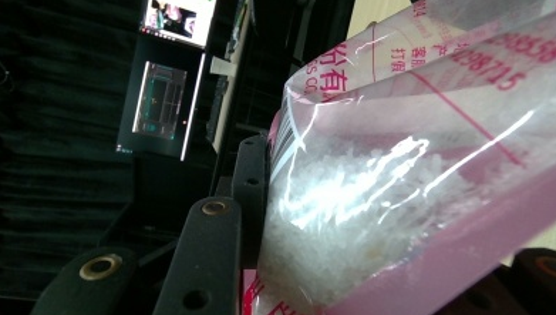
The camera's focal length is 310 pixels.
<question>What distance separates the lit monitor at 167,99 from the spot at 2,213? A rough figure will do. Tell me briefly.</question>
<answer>About 1.5 m, straight-line.</answer>
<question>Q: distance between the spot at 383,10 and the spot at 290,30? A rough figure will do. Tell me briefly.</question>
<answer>About 0.9 m apart.</answer>
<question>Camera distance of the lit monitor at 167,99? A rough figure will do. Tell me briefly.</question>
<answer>That's 1.7 m.</answer>
